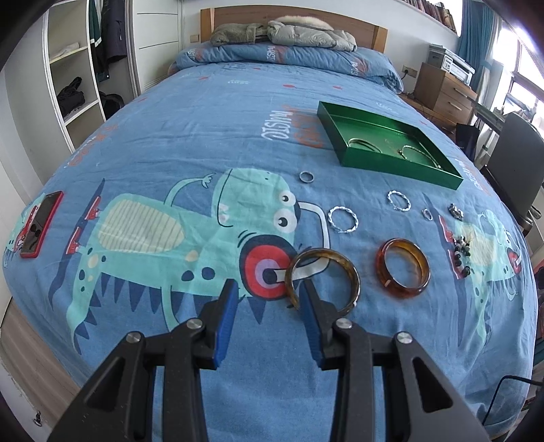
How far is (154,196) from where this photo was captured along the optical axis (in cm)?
25.3

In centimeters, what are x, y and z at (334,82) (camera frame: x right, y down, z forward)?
(30.2, -68.3, 76.0)

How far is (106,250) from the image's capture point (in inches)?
7.95

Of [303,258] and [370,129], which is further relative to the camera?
[370,129]

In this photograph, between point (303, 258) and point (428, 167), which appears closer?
point (303, 258)

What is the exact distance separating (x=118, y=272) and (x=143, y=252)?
4.0 centimetres

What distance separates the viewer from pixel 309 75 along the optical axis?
2.634 feet

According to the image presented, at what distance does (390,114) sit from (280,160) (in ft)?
1.855

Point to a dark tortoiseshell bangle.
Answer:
(352, 275)

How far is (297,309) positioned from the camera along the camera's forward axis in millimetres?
181

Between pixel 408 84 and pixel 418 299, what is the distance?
7.273ft

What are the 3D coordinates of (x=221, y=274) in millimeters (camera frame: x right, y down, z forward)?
(-46, 44, 198)

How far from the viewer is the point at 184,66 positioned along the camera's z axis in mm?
966

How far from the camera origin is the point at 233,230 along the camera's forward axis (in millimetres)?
228

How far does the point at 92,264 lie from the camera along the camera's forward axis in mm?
189

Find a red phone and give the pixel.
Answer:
(40,224)

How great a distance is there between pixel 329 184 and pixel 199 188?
177 mm

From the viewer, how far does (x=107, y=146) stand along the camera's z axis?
353 millimetres

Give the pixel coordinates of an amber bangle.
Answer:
(404, 292)

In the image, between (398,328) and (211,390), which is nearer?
(211,390)
